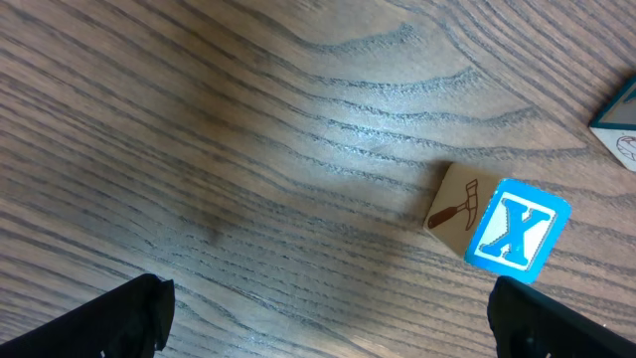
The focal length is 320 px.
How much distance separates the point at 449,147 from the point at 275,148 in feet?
0.228

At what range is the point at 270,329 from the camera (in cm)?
13.7

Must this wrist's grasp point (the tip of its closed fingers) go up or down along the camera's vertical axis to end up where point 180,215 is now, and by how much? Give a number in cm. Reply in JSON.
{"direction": "up", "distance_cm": 2.0}

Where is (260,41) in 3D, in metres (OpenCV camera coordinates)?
(-0.021, -0.049, 0.113)

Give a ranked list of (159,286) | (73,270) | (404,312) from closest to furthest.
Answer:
(159,286) < (73,270) < (404,312)

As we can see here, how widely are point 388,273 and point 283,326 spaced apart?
1.97 inches

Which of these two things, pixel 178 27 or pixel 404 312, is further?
pixel 404 312

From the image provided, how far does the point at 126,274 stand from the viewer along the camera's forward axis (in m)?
0.124

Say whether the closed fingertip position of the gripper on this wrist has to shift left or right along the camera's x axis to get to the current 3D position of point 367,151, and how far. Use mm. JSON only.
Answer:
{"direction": "right", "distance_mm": 20}

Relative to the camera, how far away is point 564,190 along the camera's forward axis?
0.141m

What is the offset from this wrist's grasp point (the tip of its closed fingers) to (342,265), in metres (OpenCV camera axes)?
(0.011, 0.002, 0.040)

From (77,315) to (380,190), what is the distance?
10.2 centimetres

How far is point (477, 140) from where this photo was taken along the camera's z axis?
0.131m

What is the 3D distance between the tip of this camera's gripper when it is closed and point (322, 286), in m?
0.042

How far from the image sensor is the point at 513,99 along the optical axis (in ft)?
0.425

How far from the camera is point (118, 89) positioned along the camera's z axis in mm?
111

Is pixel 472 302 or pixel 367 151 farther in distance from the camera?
pixel 472 302

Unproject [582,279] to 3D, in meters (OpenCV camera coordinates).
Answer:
(0.126, 0.048, 0.153)

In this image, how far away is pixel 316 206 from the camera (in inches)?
5.05

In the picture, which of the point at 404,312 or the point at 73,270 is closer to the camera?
the point at 73,270

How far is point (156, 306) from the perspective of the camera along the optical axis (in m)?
0.095

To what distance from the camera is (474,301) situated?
14.7 cm

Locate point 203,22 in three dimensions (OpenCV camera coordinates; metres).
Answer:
(-0.040, -0.054, 0.110)

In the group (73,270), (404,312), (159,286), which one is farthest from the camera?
(404,312)

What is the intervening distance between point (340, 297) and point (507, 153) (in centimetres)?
9.3
